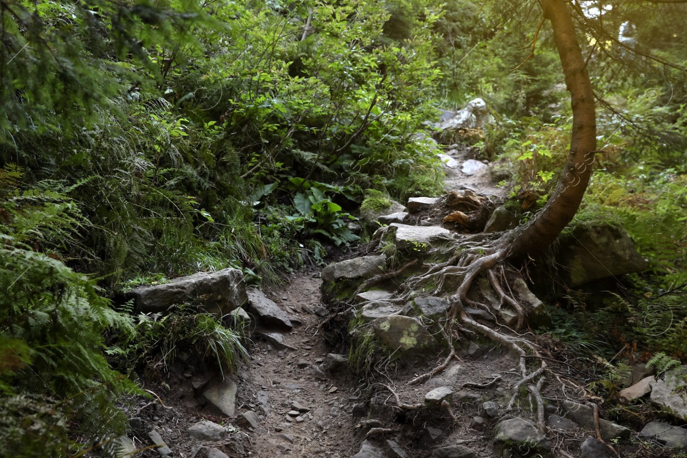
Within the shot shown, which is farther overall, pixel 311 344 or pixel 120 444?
pixel 311 344

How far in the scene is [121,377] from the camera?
2646 millimetres

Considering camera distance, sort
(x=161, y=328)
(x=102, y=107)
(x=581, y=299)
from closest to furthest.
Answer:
(x=102, y=107), (x=161, y=328), (x=581, y=299)

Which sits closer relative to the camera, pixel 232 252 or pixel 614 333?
pixel 614 333

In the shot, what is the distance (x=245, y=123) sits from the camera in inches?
324

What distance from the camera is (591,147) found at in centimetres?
504

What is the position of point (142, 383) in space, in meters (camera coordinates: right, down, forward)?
(-1.64, 1.25, 3.96)

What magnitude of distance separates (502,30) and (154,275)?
534 centimetres

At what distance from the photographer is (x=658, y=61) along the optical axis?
198 inches

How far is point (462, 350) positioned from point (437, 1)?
5805 millimetres

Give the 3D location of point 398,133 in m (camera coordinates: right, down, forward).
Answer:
(1.11, -1.97, 10.03)

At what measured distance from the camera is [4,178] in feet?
11.0

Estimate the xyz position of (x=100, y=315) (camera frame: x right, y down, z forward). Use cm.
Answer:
(-138, 49, 273)

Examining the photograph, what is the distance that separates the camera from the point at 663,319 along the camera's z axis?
15.8 ft

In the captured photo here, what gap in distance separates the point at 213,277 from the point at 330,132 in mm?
5207

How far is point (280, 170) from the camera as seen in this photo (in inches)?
350

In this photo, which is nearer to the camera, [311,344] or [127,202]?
[127,202]

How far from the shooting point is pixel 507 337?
15.9 feet

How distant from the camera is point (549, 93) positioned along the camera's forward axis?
1418 cm

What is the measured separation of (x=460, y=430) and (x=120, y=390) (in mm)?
2574

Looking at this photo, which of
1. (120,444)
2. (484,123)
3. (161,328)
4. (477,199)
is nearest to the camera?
(120,444)

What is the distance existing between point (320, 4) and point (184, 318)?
6.40 metres

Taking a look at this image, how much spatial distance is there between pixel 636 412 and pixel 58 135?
17.6 ft
